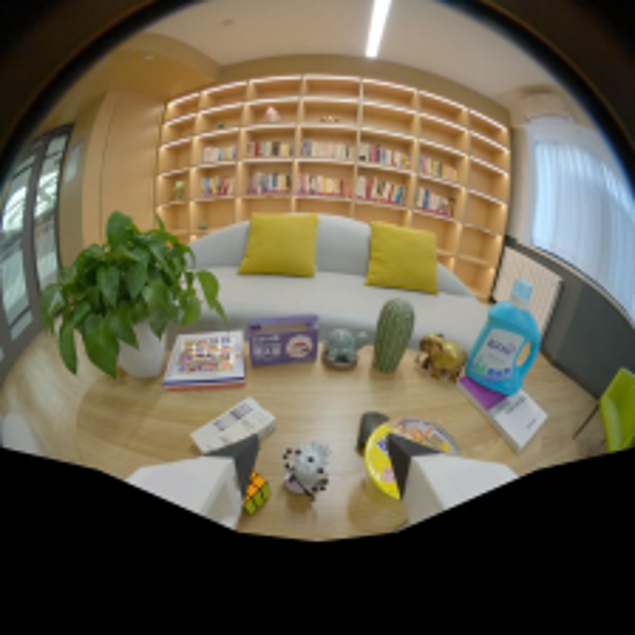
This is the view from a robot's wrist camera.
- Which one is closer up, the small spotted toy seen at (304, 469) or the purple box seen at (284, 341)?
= small spotted toy
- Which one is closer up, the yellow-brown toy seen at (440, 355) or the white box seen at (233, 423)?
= white box
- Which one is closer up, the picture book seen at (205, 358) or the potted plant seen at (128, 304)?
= potted plant
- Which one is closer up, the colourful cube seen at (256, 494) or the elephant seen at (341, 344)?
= colourful cube
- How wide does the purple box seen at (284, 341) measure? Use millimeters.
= 148
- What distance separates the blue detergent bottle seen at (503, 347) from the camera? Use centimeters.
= 43.8
